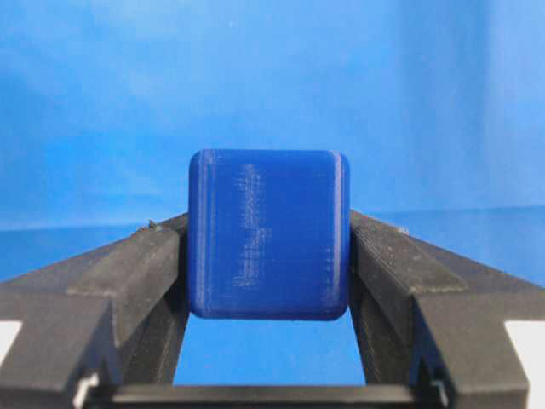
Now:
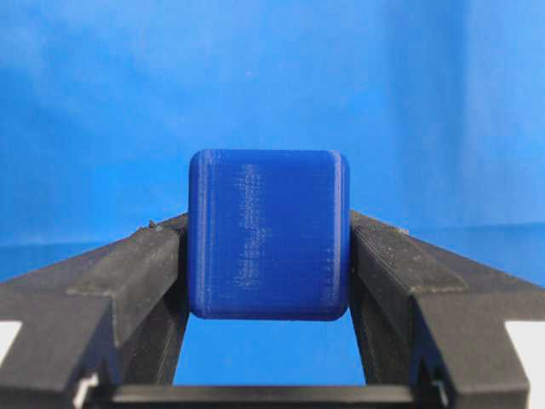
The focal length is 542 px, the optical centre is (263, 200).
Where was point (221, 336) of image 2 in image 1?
[203, 338]
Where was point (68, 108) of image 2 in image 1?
[24, 72]
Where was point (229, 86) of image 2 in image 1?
[211, 45]
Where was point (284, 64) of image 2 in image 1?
[276, 18]
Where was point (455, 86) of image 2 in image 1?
[476, 43]
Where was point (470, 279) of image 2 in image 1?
on the gripper
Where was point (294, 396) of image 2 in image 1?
on the gripper
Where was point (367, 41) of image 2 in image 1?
out of view
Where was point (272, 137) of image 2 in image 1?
[262, 104]
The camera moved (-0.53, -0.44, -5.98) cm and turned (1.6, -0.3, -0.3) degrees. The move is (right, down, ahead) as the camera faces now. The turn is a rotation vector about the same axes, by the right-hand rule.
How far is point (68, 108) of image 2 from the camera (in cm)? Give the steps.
Same point in image 1: (24, 72)
Lens distortion: small
Corrected for the turn = (24, 72) rotated by (-1.6, 0.3, 0.3) degrees = (29, 87)
Disparity in x = 29 - 68 = -39 px
Pixels from centre = 29 - 263 = -234 px
Depth = (focal length · move right - pixels from centre · move ahead) / disparity = (542 · (-0.53) - (-234) · (-5.98)) / (-39) = (-287.26 - 1399.32) / (-39) = -1686.58 / (-39) = 43.2 cm
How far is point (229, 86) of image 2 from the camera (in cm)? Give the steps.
Same point in image 1: (211, 45)
Lens distortion: small
Corrected for the turn = (211, 45) rotated by (-1.6, 0.3, 0.3) degrees = (215, 61)
Disparity in y = 61 - 86 = -25 px
Pixels from centre = 61 - 200 = -139 px
Depth = (focal length · move down - pixels from centre · move ahead) / disparity = (542 · (-0.44) - (-139) · (-5.98)) / (-25) = (-238.48 - 831.22) / (-25) = -1069.7 / (-25) = 42.8 cm
